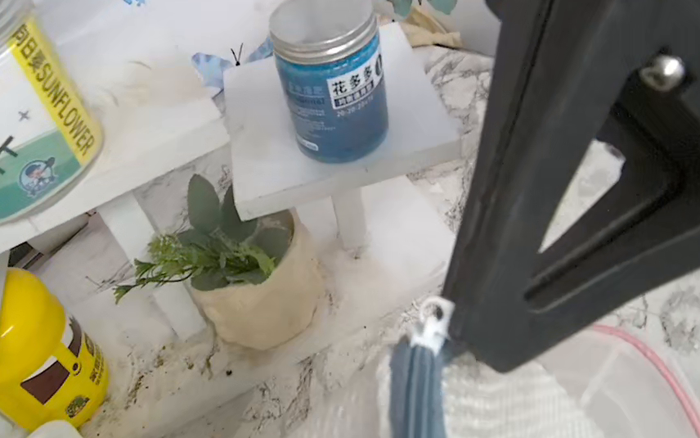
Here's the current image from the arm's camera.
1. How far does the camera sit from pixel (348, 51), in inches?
11.9 in
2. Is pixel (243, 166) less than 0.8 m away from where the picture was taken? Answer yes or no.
yes
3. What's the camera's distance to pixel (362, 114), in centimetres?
33.2 cm
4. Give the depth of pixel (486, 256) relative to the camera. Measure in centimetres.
10.7 cm
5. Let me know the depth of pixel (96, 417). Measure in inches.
16.9 in
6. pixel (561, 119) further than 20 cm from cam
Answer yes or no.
no
